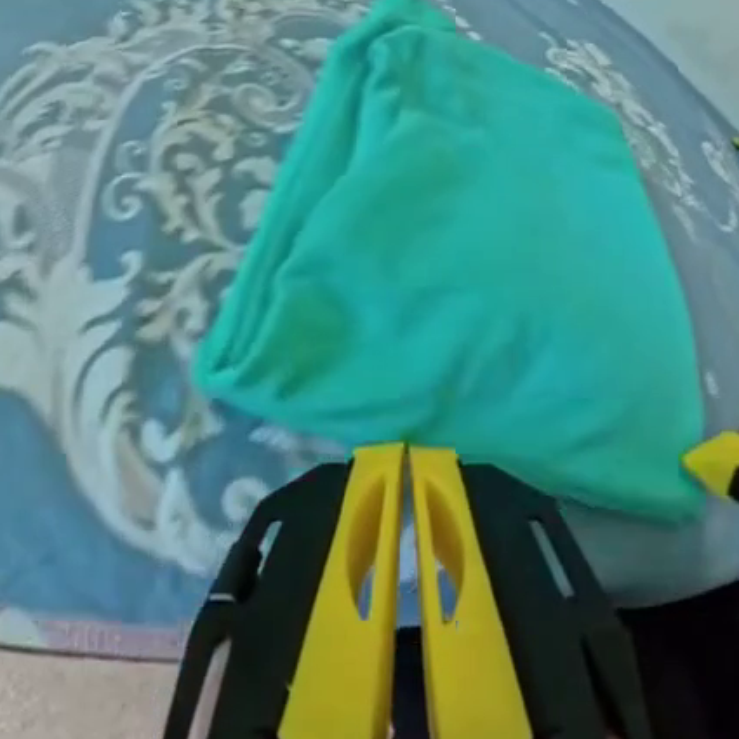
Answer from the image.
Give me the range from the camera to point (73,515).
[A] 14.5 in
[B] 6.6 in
[B]
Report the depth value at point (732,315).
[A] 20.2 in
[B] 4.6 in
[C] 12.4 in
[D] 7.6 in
[A]
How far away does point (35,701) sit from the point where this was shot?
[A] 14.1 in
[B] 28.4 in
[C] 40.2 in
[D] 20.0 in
[D]
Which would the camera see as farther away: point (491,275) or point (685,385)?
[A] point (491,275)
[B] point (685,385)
[B]
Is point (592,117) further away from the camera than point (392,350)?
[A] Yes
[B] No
[A]
